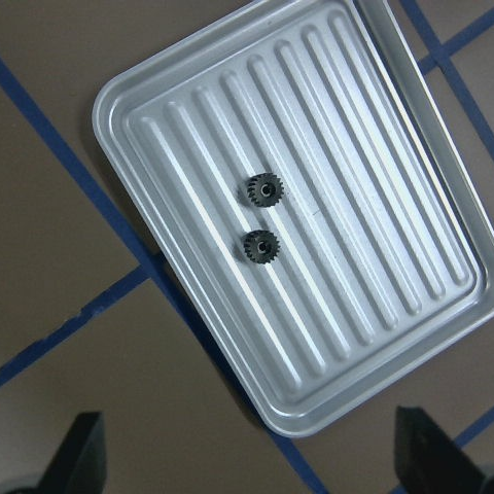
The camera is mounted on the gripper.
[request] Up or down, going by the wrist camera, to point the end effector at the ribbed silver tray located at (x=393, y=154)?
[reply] up
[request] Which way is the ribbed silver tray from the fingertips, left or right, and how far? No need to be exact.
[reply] right by 11 cm
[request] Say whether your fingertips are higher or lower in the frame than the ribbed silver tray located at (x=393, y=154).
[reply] lower
